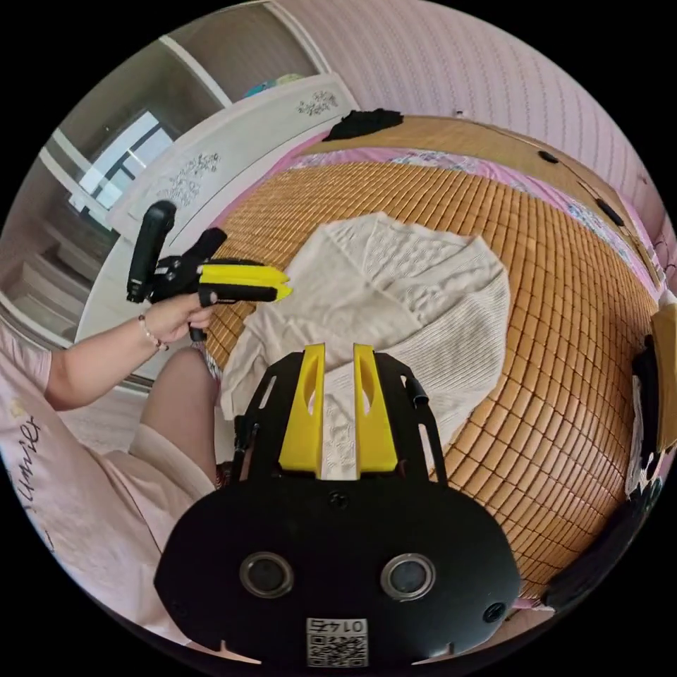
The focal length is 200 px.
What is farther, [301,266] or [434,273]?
[301,266]

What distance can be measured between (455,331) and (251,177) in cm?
144.6

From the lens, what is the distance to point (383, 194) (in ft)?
1.591

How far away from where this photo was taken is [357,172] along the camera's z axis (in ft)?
1.947

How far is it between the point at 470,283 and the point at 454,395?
206 mm

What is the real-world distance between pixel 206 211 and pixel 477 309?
1404mm

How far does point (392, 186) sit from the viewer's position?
491 mm

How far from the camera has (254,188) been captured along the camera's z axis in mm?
924

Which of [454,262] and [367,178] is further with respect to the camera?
[367,178]

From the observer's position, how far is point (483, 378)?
24.6cm

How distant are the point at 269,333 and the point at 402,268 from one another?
30.9 centimetres

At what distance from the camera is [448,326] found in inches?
11.57

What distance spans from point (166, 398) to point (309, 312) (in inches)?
16.24

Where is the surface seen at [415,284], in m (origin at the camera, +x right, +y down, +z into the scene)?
(0.146, -0.113, 0.344)

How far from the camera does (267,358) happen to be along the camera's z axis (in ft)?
1.280

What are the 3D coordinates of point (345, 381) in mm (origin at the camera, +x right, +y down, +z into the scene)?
(14, 58, 318)

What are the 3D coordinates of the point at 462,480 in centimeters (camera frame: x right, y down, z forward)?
(17.6, 18.9, 20.7)

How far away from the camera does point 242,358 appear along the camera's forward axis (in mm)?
421

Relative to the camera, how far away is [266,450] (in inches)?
2.44

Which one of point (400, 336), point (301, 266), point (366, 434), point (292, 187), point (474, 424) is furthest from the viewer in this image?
point (292, 187)

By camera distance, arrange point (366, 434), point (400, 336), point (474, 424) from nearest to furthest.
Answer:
point (366, 434) < point (474, 424) < point (400, 336)

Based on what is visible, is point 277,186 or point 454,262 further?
point 277,186

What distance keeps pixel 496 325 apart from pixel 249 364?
18.78 inches
